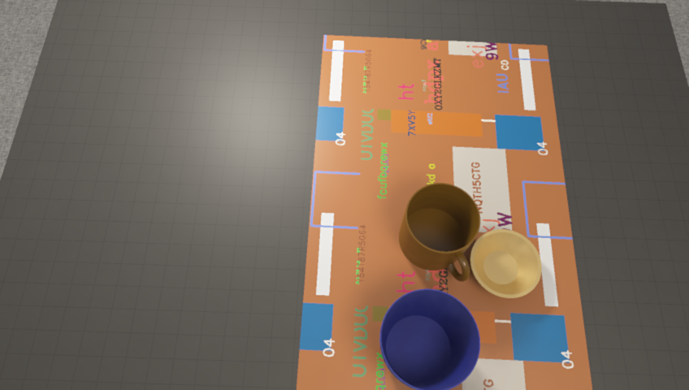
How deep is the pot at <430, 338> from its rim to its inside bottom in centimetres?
10
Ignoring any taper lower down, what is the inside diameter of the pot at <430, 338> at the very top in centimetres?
12
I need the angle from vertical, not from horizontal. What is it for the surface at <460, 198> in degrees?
0
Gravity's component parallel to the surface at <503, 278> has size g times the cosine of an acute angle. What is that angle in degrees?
90
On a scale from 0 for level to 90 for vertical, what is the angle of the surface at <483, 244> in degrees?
51
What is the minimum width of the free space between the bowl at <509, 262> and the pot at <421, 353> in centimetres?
7
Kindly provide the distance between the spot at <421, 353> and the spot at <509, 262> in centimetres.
19
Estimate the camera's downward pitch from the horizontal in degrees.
67
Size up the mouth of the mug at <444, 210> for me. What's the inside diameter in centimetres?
10
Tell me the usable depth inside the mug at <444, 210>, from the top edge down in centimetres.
9
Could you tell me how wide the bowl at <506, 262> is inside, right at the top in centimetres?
9
